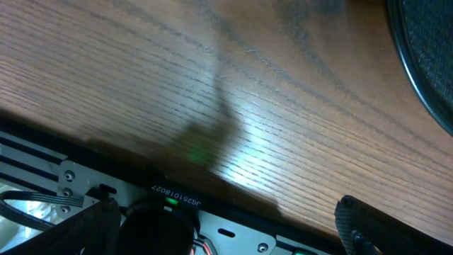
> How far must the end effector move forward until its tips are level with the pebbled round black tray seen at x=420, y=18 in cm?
9.9 centimetres
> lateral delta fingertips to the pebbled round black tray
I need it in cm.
right 13.0 centimetres
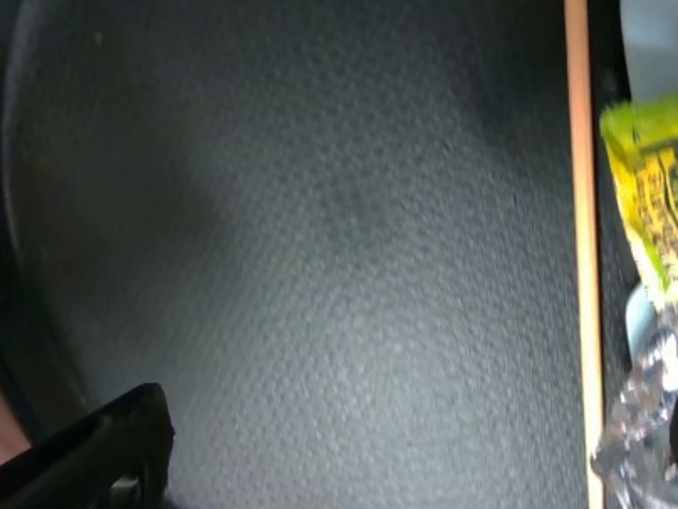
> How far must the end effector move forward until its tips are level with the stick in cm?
11.3 centimetres
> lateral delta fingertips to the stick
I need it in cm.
right 5.3 centimetres
